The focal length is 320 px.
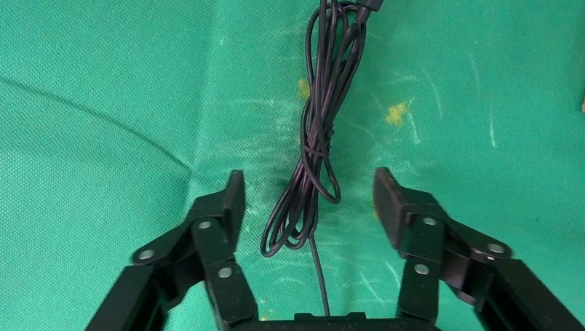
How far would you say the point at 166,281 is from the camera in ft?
0.326

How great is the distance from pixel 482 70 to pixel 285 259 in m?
0.172

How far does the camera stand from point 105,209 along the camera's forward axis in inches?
6.55

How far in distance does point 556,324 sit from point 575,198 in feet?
0.708

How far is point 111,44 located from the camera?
6.16 inches

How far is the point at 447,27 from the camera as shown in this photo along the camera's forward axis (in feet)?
0.633

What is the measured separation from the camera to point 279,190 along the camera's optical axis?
184 millimetres

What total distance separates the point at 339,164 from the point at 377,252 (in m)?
0.065

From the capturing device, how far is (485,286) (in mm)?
96

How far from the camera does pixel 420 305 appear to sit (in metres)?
0.080

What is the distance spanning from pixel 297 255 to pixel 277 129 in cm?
7.7

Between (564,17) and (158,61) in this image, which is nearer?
(158,61)

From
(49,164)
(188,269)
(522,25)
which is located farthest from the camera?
(522,25)

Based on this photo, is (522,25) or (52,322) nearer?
(52,322)

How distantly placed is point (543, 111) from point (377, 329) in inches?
8.86

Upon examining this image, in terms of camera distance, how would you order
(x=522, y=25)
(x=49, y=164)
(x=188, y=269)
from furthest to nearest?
(x=522, y=25)
(x=49, y=164)
(x=188, y=269)

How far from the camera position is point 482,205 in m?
0.216

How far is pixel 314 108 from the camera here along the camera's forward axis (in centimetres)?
15.9

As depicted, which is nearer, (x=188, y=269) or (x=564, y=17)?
(x=188, y=269)

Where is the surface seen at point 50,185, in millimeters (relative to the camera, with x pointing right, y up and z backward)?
(-124, -10, -159)

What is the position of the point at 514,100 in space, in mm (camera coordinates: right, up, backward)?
(147, 43, -210)

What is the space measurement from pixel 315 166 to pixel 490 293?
0.097m

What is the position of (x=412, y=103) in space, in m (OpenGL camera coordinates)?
(0.073, 0.038, -0.195)
